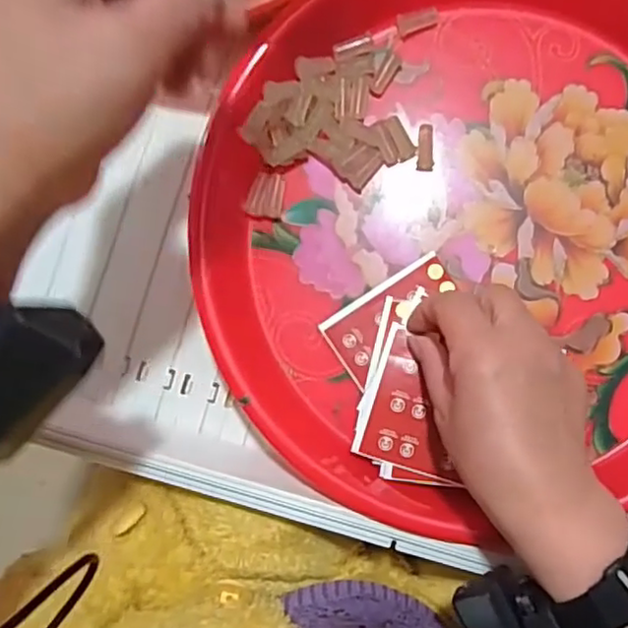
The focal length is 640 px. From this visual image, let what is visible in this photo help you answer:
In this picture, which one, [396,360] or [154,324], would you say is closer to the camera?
[396,360]

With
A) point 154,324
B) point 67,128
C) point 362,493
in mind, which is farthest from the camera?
point 154,324

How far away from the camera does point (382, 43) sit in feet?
1.287

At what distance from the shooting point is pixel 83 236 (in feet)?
1.359

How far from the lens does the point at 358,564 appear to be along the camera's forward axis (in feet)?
1.320

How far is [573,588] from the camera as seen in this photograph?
0.257m

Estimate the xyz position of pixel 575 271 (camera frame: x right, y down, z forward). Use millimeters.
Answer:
(160, -25, 373)

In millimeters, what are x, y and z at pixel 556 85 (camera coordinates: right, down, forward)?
(150, -139, 385)

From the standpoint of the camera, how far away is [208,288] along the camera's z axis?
36.2 cm

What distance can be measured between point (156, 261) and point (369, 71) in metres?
0.169

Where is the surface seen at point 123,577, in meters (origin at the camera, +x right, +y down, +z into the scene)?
(-0.100, 0.144, 0.362)

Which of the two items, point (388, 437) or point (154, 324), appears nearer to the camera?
point (388, 437)

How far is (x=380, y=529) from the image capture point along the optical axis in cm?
34.8

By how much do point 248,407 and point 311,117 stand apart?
0.554 ft

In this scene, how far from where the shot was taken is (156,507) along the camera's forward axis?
373mm

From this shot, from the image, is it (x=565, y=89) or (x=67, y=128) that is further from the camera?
(x=565, y=89)

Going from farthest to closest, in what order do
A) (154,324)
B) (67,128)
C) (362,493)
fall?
1. (154,324)
2. (362,493)
3. (67,128)

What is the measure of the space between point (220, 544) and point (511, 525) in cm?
17.2

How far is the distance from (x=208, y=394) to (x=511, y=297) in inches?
7.40

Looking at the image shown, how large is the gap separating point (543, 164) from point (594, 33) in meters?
0.088

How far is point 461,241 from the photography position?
382 millimetres

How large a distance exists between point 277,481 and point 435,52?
0.900 ft

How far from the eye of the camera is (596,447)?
362 mm
